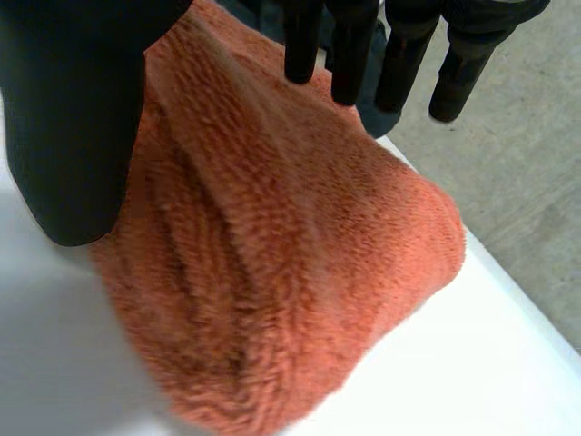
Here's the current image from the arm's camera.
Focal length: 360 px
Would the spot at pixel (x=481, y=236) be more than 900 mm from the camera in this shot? no
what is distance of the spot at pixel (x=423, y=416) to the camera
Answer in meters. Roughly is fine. The camera is 0.15 m from the spot at pixel (x=423, y=416).
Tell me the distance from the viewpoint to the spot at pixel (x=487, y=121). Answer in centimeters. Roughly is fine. Close to 65 cm.
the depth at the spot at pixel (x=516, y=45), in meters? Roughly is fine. Approximately 0.64 m.
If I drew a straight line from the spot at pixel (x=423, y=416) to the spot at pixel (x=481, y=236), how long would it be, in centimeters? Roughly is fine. approx 56 cm
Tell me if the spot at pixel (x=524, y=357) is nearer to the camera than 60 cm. yes
